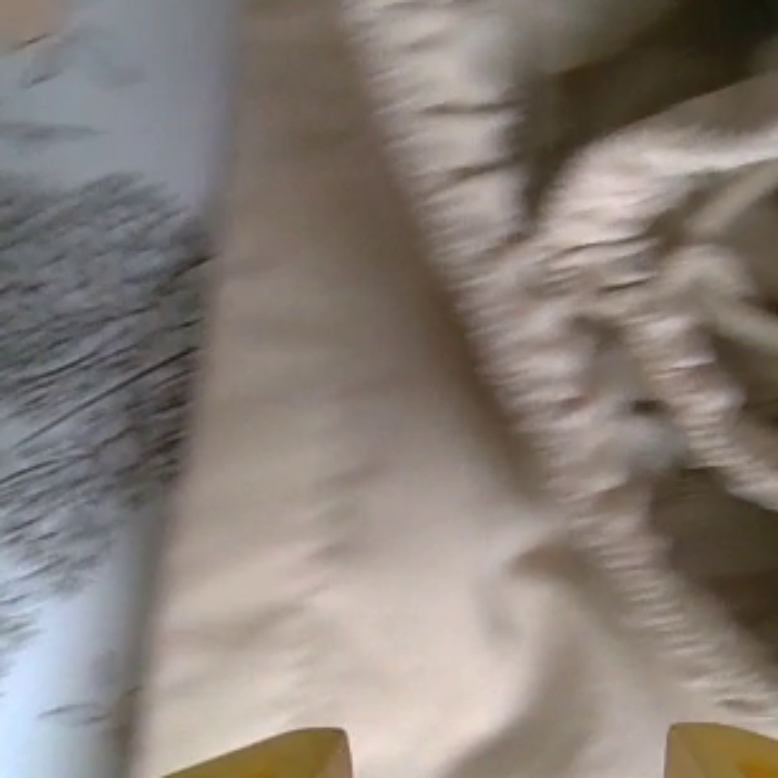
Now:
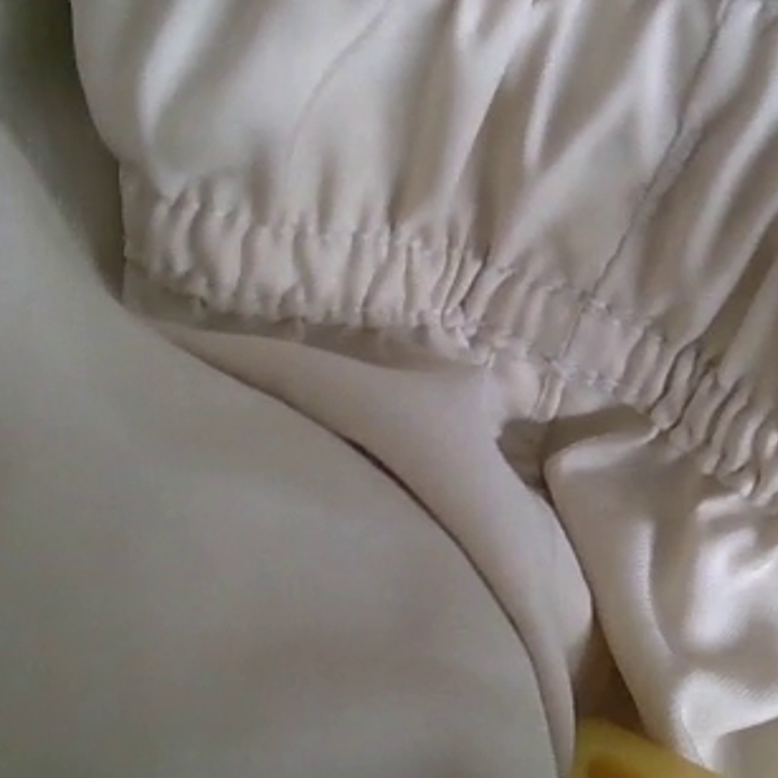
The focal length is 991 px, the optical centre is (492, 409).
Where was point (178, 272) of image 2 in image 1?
out of view
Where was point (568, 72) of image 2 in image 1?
out of view
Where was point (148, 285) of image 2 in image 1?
out of view
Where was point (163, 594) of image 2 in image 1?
out of view
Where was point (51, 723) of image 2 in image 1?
out of view
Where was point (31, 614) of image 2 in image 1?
out of view
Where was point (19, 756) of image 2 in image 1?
out of view
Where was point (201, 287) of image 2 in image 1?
out of view
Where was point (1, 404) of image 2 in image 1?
out of view
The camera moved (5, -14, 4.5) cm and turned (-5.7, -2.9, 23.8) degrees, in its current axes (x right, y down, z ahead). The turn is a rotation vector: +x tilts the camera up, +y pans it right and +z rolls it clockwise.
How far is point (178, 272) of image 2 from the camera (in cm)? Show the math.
In image 1: out of view, so can't triangulate
Estimated depth ≈ 9.1 cm
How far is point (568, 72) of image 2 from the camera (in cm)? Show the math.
In image 1: out of view, so can't triangulate
Estimated depth ≈ 9.4 cm
